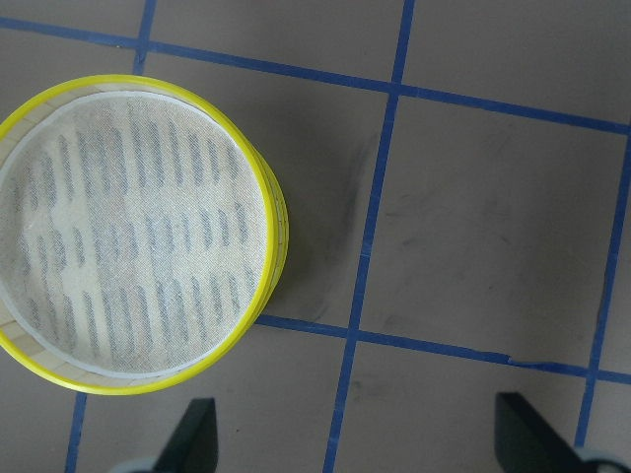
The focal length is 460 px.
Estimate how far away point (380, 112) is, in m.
0.432
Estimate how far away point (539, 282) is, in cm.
43.7
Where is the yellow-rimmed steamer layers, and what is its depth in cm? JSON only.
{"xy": [129, 237], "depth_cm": 34.3}
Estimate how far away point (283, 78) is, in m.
0.430
